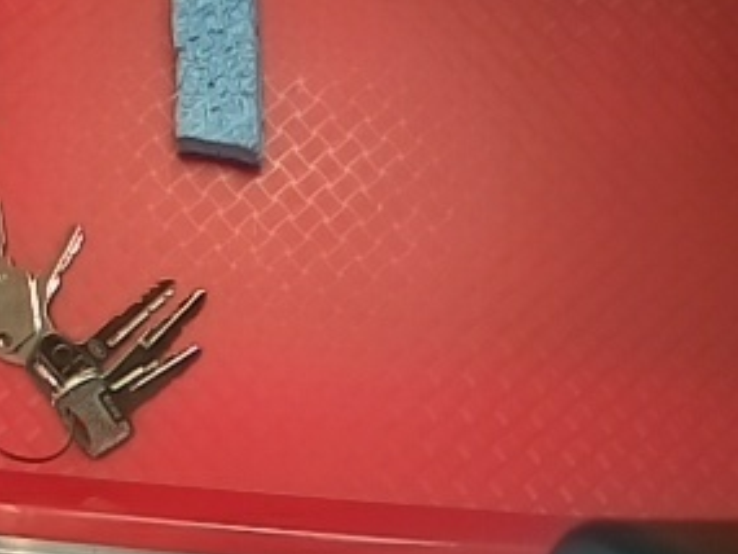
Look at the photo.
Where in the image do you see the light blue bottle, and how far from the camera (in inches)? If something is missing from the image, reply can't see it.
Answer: can't see it
What's the distance between the point at 3,322 and the point at 68,99?
Answer: 3.3 inches.
Calculate the distance from the point at 27,265 to the point at 599,472.
Answer: 8.5 inches.
Give the pixel coordinates of a blue sponge. If something is missing from the image, reply can't see it.
Answer: 218,53
Locate the red tray and estimate the distance from the camera (inches). If something is missing from the image, reply can't see it.
Answer: 638,182, 13.1 inches
